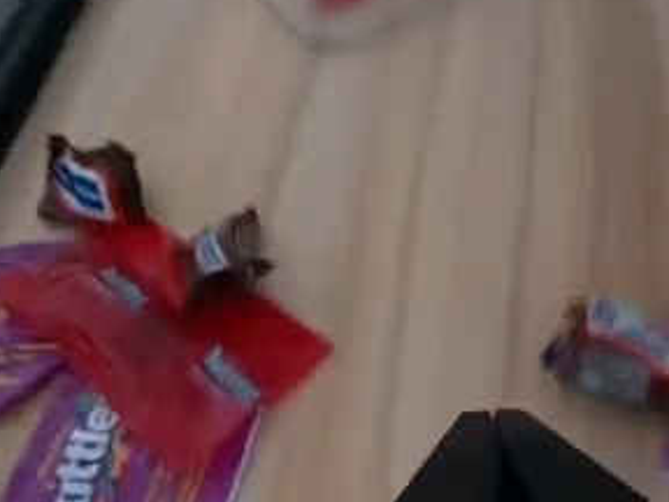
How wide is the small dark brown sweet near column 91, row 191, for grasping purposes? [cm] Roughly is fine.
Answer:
Around 4 centimetres across.
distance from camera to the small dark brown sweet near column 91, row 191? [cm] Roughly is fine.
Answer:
Roughly 28 centimetres from the viewpoint.
